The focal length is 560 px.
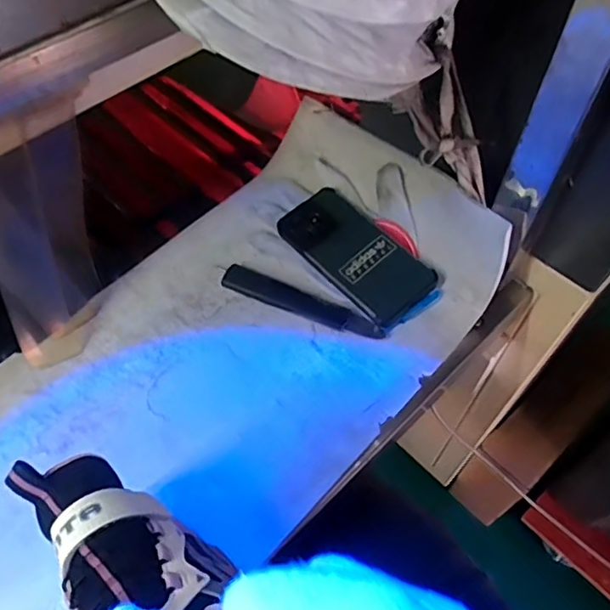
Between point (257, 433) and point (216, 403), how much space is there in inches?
1.91

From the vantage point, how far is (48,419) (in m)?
0.494

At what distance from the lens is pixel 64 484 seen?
0.326m

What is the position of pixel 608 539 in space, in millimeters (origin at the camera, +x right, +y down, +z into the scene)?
(531, 409, 976)

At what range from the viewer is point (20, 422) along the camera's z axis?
49.2cm

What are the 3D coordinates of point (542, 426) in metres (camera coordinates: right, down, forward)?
(0.432, 0.220, 1.015)

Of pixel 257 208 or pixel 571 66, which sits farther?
pixel 257 208

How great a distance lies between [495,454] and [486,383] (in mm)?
284

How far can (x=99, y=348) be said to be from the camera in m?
0.531

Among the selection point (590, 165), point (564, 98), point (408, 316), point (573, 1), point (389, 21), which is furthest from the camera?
point (408, 316)

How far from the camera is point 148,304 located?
1.826ft

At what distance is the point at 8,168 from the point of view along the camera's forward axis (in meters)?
0.413

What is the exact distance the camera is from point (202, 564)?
0.308 metres

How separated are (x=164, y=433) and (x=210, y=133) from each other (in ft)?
1.469

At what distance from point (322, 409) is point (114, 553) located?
238 millimetres

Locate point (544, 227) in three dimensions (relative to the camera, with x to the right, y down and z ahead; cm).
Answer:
(22.1, -7.2, 51.5)

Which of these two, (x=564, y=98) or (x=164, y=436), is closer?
(x=564, y=98)

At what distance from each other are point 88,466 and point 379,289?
31.2cm

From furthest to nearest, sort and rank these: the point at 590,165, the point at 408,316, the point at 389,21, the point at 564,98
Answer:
the point at 408,316, the point at 590,165, the point at 564,98, the point at 389,21

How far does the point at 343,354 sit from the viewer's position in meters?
0.526

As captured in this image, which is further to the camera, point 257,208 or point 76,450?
point 257,208

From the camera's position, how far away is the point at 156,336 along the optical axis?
54.1 centimetres

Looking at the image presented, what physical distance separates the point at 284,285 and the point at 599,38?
330mm
